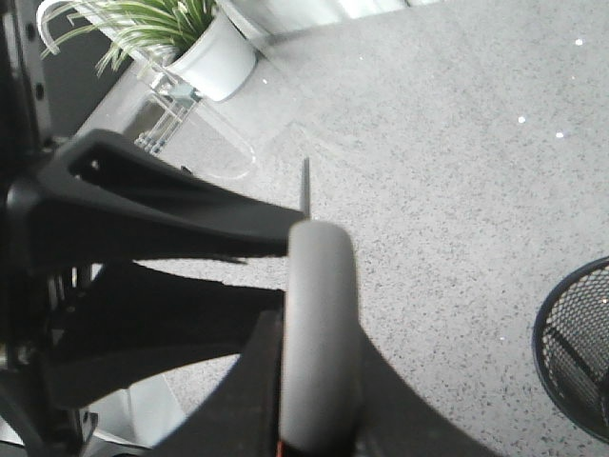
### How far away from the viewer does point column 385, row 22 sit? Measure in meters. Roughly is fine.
0.74

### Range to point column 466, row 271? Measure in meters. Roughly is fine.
0.39

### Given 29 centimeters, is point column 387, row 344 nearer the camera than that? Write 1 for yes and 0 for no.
0

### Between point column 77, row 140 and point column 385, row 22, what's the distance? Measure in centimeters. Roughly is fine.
70

